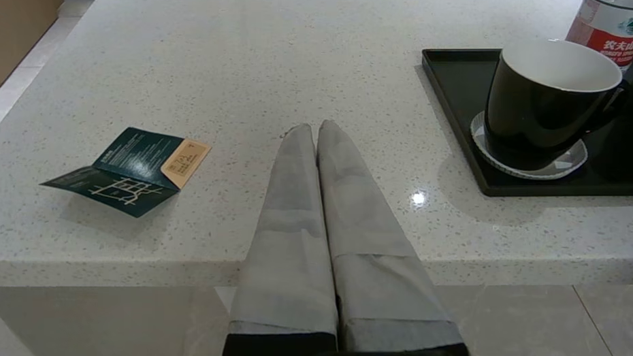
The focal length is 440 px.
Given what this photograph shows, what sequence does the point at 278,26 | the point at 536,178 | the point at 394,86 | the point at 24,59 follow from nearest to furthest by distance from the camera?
the point at 536,178 → the point at 394,86 → the point at 278,26 → the point at 24,59

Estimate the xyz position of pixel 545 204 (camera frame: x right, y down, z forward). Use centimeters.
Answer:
(19.9, 2.3, 40.7)

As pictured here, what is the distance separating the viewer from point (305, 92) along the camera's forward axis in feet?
1.70

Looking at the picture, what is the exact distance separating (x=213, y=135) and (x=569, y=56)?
1.096ft

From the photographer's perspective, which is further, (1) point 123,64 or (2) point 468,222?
(1) point 123,64

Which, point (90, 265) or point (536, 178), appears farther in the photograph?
point (536, 178)

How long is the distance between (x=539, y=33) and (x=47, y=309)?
2.307 ft

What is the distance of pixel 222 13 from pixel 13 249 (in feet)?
1.53

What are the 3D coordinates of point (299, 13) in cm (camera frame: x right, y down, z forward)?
(-2.6, -25.5, 67.8)

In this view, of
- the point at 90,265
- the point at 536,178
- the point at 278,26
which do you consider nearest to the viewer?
the point at 90,265

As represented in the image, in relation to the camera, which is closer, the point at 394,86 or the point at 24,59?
the point at 394,86

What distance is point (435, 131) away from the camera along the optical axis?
475mm

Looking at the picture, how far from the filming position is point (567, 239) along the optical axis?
1.245 ft

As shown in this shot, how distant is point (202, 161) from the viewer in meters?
0.42

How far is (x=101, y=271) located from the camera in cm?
34.2

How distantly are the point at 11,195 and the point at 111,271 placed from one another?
13.1 centimetres

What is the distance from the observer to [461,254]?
0.36m

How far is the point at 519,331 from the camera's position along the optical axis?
1239 mm

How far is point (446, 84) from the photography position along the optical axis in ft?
1.75

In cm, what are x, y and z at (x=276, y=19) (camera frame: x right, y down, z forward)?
(-6.0, -24.0, 66.0)

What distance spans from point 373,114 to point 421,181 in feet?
0.36

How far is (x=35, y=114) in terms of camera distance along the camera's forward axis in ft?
1.50

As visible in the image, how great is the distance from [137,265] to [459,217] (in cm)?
26.7
